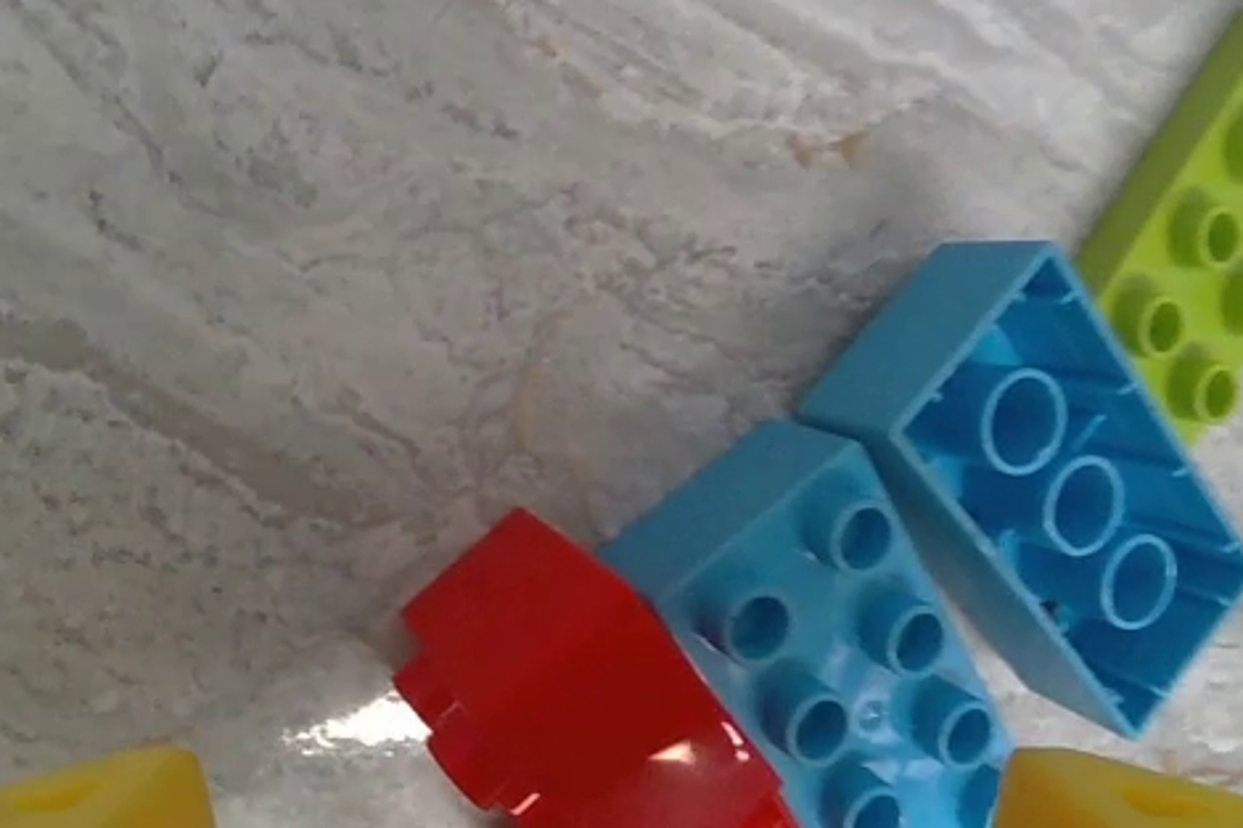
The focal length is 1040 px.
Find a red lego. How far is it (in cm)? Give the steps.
Position in the image: (554, 691)
Edge pixels: (476, 803), (668, 633)
Size in pixels = √((668 - 476)² + (803 - 633)²) = 256 px
Real size ≈ 2.6 cm
Distance from the camera = focal length × real size / size in pixels = 1040 × 2.6 / 256 = 10.6 cm
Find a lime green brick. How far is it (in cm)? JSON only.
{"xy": [1212, 231], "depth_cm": 15.1}
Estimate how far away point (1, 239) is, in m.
0.101
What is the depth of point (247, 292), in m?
0.111
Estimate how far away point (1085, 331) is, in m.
0.127
